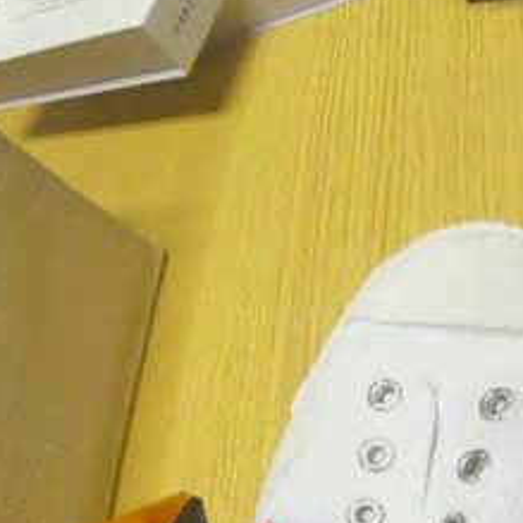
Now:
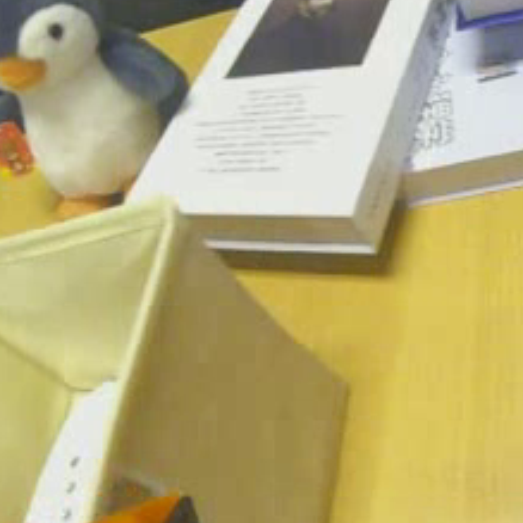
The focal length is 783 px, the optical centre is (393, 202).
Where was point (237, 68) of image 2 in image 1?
out of view
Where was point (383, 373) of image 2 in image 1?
[202, 232]
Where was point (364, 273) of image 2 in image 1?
[189, 113]
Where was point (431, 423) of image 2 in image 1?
[250, 280]
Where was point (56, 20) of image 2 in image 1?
out of view
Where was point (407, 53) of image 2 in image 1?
out of view
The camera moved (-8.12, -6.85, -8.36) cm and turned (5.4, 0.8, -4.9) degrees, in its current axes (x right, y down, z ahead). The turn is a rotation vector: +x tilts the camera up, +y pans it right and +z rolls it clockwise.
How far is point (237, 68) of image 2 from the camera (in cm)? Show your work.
Match in image 1: out of view, so can't triangulate
Depth ≈ 53.0 cm
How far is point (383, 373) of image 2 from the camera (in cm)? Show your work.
Match in image 1: (202, 232)
Lens distortion: too large to triangulate
Depth ≈ 40.1 cm
